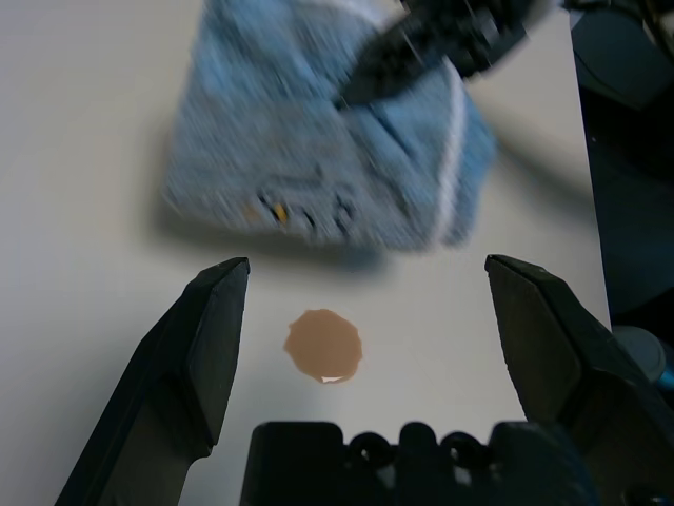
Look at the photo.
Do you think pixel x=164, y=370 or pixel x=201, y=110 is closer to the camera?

pixel x=164, y=370

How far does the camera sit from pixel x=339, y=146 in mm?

219 millimetres

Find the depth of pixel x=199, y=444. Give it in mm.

88 millimetres

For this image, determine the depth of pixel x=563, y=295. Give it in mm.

95 millimetres

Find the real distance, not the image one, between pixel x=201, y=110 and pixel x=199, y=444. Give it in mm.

175 millimetres

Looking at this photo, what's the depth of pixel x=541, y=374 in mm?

90 millimetres

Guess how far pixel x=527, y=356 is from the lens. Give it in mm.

98 millimetres

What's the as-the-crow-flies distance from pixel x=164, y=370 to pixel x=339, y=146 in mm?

167 millimetres

